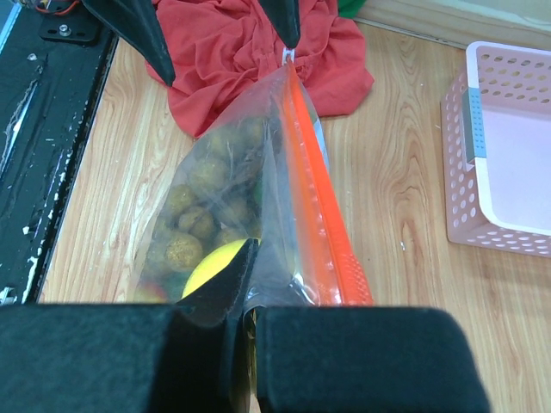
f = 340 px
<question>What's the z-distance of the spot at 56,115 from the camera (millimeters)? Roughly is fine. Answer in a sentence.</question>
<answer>In this image, the depth of the spot at 56,115 is roughly 382 millimetres.</answer>
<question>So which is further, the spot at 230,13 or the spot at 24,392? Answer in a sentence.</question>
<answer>Of the spot at 230,13 and the spot at 24,392, the camera is farther from the spot at 230,13.</answer>
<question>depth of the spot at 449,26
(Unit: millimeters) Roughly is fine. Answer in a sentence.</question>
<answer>From the lens, the spot at 449,26 is about 438 millimetres away.</answer>
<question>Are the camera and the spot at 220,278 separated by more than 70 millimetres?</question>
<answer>Yep</answer>
